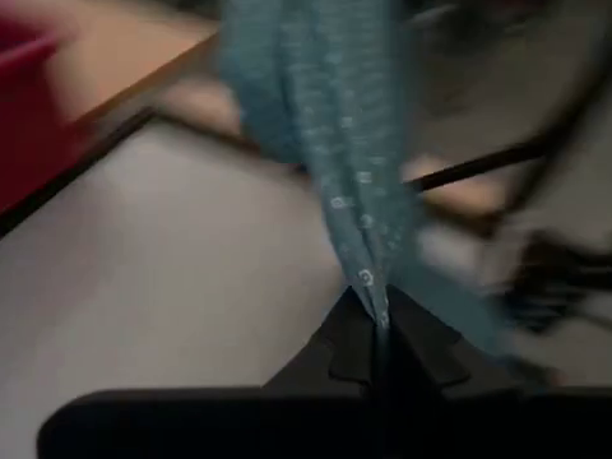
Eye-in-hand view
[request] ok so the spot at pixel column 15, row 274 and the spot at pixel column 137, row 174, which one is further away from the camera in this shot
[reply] The spot at pixel column 137, row 174
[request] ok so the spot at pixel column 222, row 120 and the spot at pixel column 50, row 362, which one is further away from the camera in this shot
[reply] The spot at pixel column 222, row 120
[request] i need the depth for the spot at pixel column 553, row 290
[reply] About 73.0cm
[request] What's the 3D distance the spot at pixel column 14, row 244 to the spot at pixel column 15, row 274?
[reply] About 5.9cm
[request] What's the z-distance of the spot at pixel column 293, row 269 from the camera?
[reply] About 66.8cm
